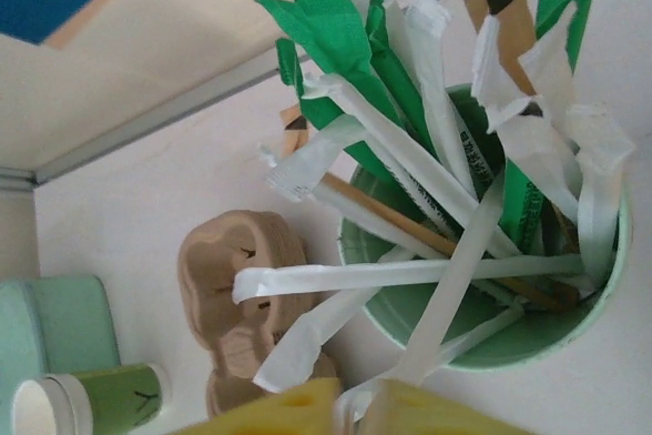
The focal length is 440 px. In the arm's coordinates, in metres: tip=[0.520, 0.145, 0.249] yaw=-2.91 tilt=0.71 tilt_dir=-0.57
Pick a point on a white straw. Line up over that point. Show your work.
White straw: pixel (456, 277)
Going straight down, the gripper lands at: (481, 331)
Gap right in the image ≈ 0.003 m
Gap up in the image ≈ 0.024 m
Image right, in the arm's axes = (cos(yaw), sin(yaw)) = (cos(-2.91), sin(-2.91)) = (-0.973, -0.230)
Image up, in the arm's axes = (-sin(yaw), cos(yaw)) = (0.230, -0.973)
Move = gap right × image right + gap up × image up = 0.003 × (-0.973, -0.230) + 0.024 × (0.230, -0.973) = (0.003, -0.024) m
Goal = tip + move = (0.520, 0.145) + (0.003, -0.024) = (0.523, 0.121) m
Distance to move = √(0.003² + (-0.024)²) = 0.024 m
Lined up before the move (within 0.02 m)? 0.024 ≥ 0.02, so no
